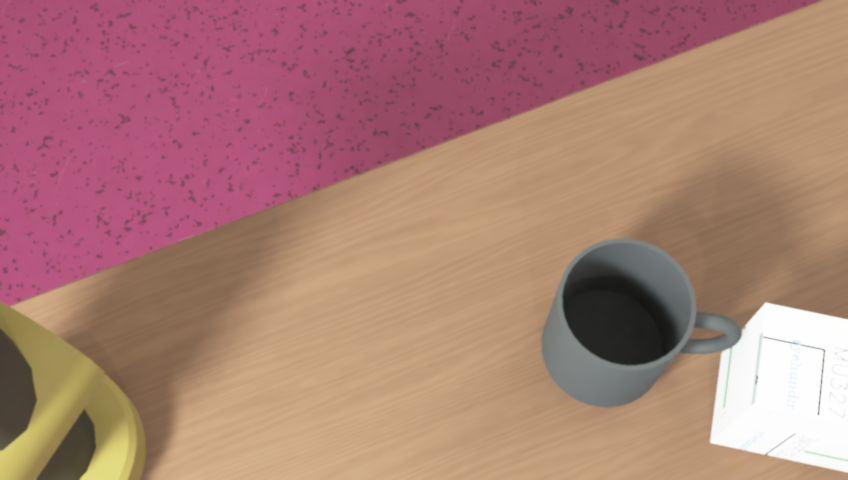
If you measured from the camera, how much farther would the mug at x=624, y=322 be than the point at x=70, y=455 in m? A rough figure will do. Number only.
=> 0.1
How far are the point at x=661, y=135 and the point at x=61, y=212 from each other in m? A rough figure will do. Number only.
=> 1.1
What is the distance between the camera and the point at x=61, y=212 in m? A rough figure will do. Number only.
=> 1.7
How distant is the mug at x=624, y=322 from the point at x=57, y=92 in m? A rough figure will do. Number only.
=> 1.2
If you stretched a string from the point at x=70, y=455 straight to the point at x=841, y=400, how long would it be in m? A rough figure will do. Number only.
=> 0.4
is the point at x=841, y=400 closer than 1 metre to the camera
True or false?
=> True
